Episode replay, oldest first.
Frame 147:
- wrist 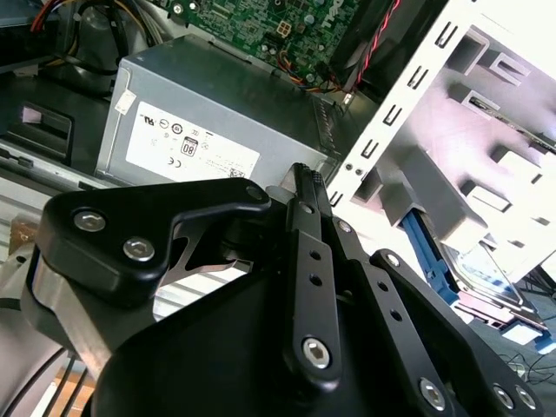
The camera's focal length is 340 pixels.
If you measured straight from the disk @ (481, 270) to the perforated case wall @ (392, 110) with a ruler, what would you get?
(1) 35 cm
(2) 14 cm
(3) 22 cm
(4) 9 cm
3
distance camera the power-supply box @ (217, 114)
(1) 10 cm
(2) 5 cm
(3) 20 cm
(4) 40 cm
3
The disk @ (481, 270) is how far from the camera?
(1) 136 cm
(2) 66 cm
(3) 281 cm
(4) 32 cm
4
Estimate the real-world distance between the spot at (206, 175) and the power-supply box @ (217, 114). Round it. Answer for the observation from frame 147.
4 cm
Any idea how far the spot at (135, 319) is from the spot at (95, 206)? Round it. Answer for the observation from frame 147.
3 cm
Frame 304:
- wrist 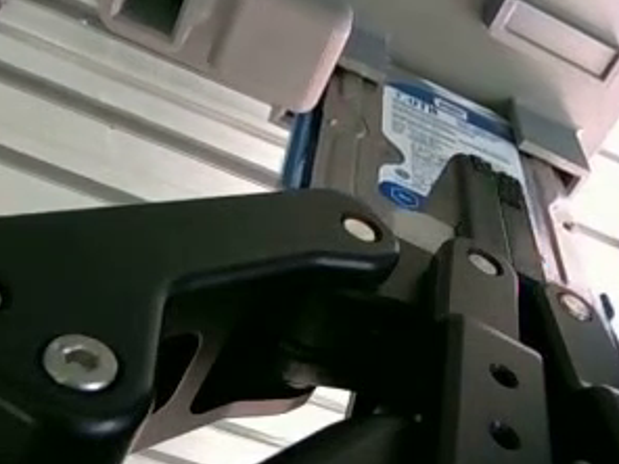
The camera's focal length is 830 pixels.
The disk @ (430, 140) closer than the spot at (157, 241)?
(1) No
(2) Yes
1
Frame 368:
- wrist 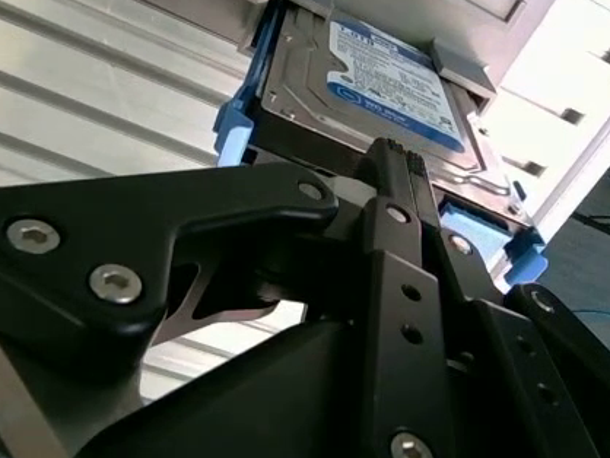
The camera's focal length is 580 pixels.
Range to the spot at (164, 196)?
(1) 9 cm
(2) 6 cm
1
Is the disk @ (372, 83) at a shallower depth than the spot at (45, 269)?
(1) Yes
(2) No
2
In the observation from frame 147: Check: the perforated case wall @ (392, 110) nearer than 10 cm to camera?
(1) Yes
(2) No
2
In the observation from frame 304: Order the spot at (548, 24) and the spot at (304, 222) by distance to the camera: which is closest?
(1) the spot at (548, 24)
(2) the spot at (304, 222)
2
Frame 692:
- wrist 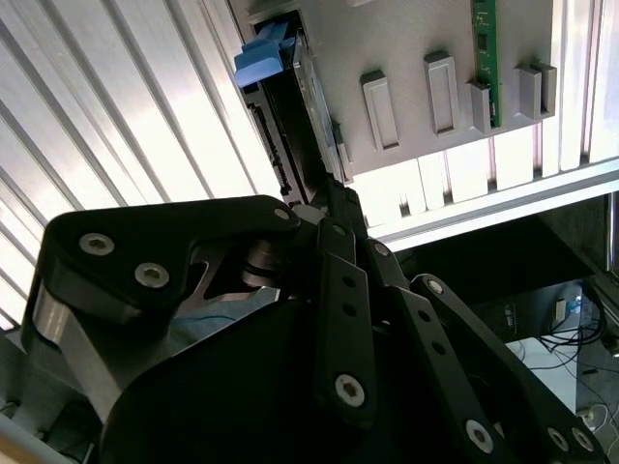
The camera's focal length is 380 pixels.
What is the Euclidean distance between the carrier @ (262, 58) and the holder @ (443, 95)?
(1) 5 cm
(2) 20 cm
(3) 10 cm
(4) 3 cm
2
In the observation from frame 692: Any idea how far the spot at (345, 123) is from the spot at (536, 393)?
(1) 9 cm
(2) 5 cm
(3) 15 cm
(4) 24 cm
4
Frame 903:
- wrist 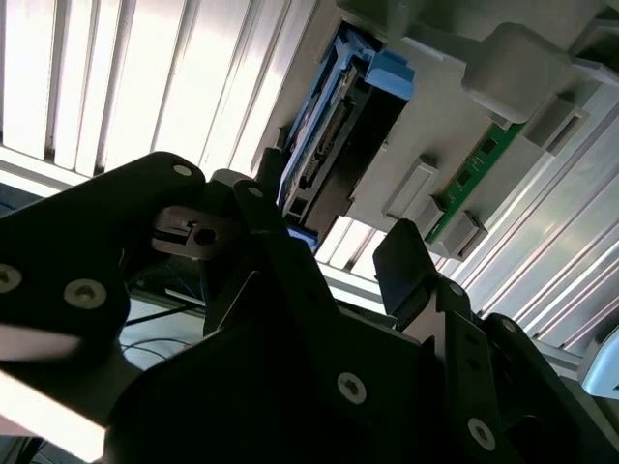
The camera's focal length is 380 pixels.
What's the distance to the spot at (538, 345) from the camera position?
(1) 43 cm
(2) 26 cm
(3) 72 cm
1
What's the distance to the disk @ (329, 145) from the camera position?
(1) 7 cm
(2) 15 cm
2
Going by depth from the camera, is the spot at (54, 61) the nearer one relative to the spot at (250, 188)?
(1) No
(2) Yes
1
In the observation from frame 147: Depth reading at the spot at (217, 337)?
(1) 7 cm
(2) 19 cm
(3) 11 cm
1
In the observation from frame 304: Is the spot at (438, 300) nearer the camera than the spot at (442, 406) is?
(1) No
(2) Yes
1
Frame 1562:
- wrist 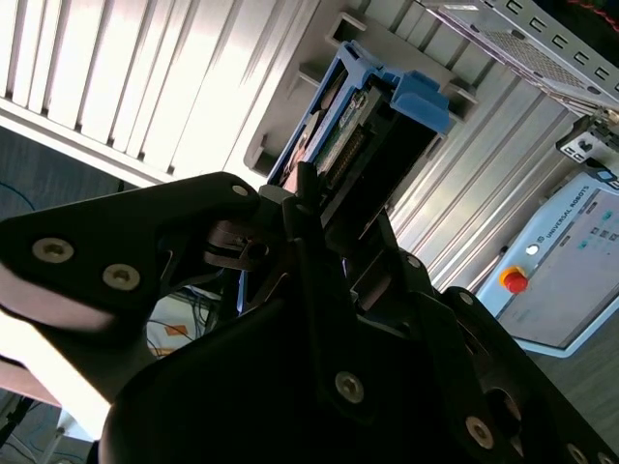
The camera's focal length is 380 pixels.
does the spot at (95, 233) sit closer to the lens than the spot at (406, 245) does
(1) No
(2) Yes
2
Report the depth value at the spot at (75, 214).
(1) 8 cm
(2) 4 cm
1
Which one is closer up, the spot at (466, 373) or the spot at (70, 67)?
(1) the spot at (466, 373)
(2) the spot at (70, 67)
1
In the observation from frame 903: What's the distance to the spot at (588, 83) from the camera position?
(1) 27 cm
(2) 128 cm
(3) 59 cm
1
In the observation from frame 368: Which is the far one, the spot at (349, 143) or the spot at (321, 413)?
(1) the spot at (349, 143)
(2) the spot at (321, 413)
1
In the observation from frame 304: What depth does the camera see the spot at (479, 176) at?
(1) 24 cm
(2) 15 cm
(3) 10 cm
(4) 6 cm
2
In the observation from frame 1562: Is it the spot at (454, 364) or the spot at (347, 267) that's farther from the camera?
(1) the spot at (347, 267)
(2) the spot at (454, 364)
1
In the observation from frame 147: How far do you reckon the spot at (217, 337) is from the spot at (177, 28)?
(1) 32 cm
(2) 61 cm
1
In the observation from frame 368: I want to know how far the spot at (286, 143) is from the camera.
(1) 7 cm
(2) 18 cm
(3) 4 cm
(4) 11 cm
2
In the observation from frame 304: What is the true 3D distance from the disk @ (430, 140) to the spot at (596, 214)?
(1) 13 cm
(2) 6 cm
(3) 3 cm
1
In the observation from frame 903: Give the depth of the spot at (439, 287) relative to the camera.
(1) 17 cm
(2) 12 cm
2
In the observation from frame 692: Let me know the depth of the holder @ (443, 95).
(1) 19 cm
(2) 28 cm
2
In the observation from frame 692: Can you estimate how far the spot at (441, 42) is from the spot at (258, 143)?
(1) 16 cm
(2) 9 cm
1
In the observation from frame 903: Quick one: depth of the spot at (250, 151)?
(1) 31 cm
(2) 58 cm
1
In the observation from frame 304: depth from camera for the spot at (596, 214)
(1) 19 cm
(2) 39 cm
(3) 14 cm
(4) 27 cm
2
